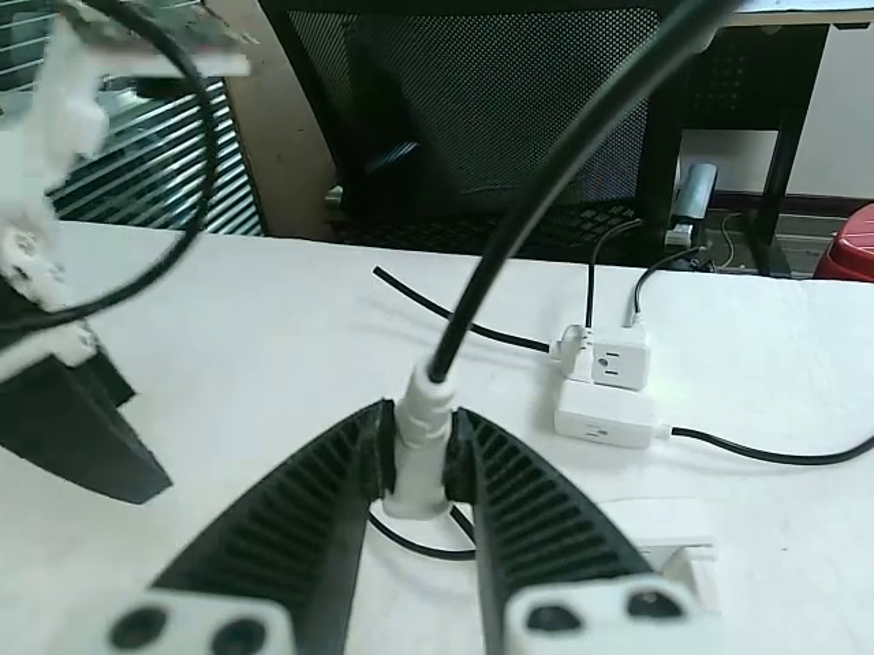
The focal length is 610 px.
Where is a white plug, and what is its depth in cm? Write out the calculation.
Location: (422, 479)
Edges: (395, 435), (449, 437)
Span in the image = sqrt((449 - 395)^2 + (437 - 435)^2) = 54 px
Physical span: about 1.1 cm
Depth = focal length * physical span / span in the image = 610 * 1.1 / 54 = 12.4 cm
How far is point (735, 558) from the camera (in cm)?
25.7
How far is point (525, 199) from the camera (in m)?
0.097
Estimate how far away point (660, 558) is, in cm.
24.3
